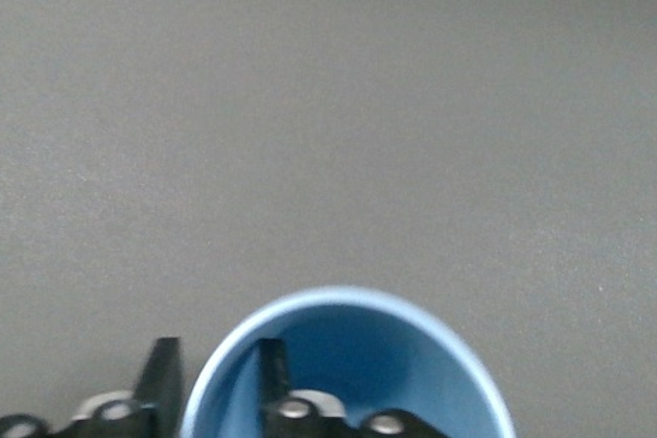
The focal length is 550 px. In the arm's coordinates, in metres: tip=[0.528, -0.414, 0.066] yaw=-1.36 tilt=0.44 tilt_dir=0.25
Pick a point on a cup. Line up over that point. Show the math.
Cup: pixel (365, 346)
Where the gripper would land: (221, 393)
Gap right in the picture ~ 0.048 m
Gap up in the picture ~ 0.014 m
Picture right, in the arm's axes = (cos(yaw), sin(yaw)) = (cos(-1.36), sin(-1.36)) = (0.209, -0.978)
Picture up, in the arm's axes = (-sin(yaw), cos(yaw)) = (0.978, 0.209)
Move = gap right * picture right + gap up * picture up = 0.048 * (0.209, -0.978) + 0.014 * (0.978, 0.209) = (0.024, -0.044) m
Goal = tip + move = (0.528, -0.414) + (0.024, -0.044) = (0.552, -0.458) m
Length of the move = sqrt(0.024**2 + (-0.044)**2) = 0.050 m
Lined up already (within 0.02 m)? 0.050 >= 0.02, so no
